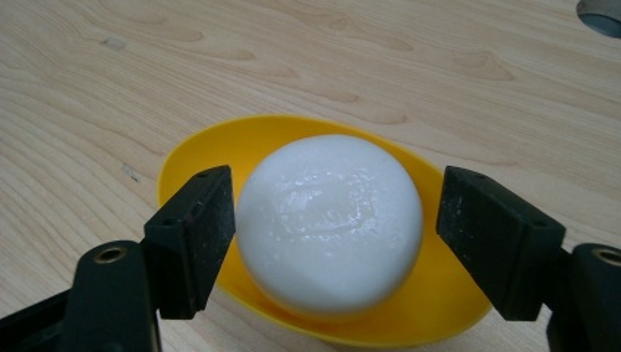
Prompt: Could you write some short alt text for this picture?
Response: A smooth, round white object sits in a yellow bowl on a wood-grain surface, with black gripper fingers on either side.

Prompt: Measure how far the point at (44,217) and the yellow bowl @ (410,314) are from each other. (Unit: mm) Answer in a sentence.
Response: It comes to 205 mm.

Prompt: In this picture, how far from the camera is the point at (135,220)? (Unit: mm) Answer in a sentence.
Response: I'd estimate 178 mm.

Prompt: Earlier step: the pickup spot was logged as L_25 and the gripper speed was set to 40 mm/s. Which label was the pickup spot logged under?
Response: The pickup spot was logged as L_25.

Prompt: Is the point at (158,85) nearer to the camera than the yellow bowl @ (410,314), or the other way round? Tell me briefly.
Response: The yellow bowl @ (410,314), I think.

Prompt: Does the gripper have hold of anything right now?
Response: It doesn't clearly have hold of anything; its fingers are spread on either side of a round white object.

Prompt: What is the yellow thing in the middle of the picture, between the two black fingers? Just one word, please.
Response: Bowl

